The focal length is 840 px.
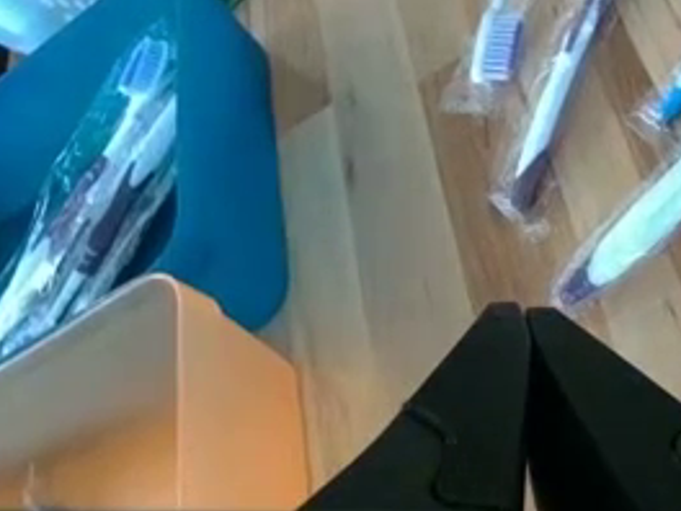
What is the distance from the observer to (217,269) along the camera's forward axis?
0.32 meters

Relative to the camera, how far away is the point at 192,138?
33.2 centimetres

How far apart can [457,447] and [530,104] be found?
10.21 inches

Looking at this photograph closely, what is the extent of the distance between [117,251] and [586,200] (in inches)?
9.29

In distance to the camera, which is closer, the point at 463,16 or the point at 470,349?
the point at 470,349

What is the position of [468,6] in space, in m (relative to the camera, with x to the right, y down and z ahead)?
(0.055, -0.107, 0.352)

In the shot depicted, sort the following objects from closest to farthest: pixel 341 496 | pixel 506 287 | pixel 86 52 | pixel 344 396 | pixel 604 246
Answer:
pixel 341 496
pixel 604 246
pixel 506 287
pixel 344 396
pixel 86 52

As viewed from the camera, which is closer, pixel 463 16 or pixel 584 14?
pixel 584 14

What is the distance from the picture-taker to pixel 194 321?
11.19 inches

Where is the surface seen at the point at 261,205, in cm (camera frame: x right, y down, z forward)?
(-3.2, -2.1, 35.8)

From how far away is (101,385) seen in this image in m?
0.34

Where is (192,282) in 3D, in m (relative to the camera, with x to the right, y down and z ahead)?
(-0.053, 0.009, 0.313)

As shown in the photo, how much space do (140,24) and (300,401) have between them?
0.695ft

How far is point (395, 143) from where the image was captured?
347 mm

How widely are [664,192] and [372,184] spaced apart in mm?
133

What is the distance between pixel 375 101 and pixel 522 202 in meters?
0.10

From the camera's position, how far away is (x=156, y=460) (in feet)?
1.17

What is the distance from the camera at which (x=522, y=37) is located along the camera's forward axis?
32.4cm

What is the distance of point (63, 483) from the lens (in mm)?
382

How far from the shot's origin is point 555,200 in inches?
11.18

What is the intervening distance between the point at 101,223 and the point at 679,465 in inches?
15.14

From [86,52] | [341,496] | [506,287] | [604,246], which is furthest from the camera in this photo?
[86,52]

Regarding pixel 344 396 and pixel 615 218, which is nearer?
pixel 615 218
